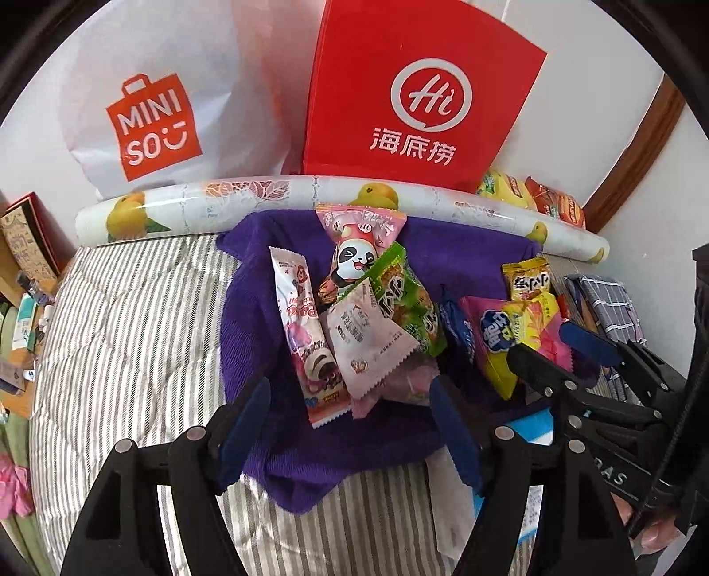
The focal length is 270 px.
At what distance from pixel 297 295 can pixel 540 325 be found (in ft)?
0.650

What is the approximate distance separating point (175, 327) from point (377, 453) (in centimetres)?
18.1

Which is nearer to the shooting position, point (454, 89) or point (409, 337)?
point (409, 337)

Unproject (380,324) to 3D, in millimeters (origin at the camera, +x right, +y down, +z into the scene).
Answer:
(20, 11, 170)

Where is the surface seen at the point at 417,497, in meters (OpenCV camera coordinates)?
(0.049, 0.136, 0.157)

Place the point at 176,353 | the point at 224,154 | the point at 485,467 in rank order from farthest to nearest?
the point at 224,154, the point at 176,353, the point at 485,467

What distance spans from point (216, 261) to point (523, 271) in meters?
0.317

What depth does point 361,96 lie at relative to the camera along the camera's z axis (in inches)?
7.80

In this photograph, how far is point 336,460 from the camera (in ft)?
0.435

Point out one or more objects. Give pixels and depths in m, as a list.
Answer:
- pale pink sachet (364,341): 0.170 m
- white shopping bag (155,120): 0.149 m
- green packet (399,306): 0.188 m
- fruit-printed roll (266,195): 0.219 m
- red paper bag (421,89): 0.190 m
- panda packet (355,257): 0.198 m

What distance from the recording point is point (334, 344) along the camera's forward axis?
18.1cm

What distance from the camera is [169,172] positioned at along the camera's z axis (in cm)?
19.2

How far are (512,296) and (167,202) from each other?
35.8 centimetres

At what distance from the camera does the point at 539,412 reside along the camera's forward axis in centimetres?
14.8

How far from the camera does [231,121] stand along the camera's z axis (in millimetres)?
180

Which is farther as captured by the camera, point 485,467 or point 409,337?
point 409,337

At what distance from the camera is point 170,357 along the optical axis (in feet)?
0.584

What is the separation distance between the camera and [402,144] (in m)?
0.248
